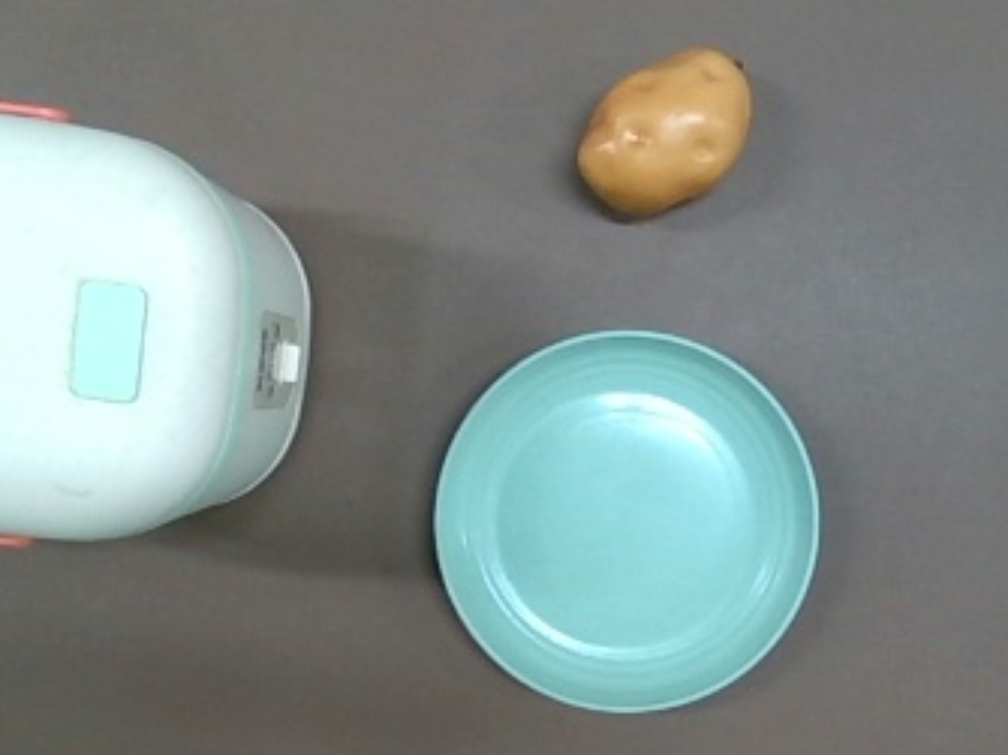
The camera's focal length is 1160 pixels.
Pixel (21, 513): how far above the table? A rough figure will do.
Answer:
178 millimetres
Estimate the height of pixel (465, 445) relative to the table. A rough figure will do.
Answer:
18 millimetres
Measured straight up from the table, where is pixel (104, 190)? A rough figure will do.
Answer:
181 millimetres
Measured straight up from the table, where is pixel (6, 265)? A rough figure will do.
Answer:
186 millimetres
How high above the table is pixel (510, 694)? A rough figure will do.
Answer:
0 millimetres
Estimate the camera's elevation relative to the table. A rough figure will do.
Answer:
620 millimetres
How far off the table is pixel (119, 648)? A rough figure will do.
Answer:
0 millimetres
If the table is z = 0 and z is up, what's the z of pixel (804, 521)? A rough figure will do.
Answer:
20 millimetres
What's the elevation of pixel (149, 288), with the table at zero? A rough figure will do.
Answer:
183 millimetres
